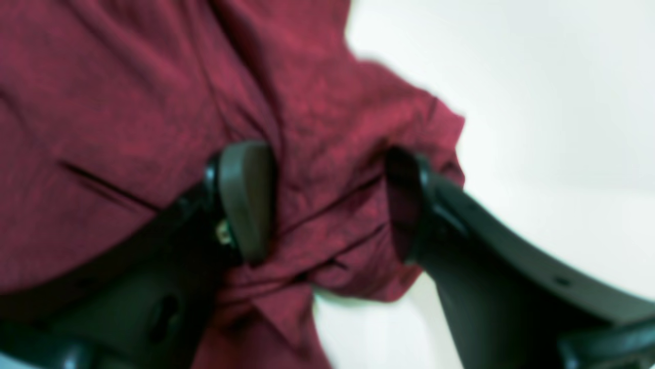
1. Where along the depth axis is the spot at pixel (501, 343), counting from the camera?
It's 0.059 m away.
2. i need the depth for the spot at pixel (548, 137)
The spot at pixel (548, 137) sits about 0.135 m away.
3. How far away does the spot at pixel (535, 197) sit from the point where this was shot?
It's 0.131 m away.
